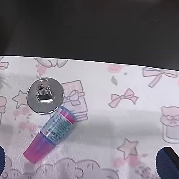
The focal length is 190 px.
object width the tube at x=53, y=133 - 2.0 centimetres.
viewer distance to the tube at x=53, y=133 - 16.0 centimetres.
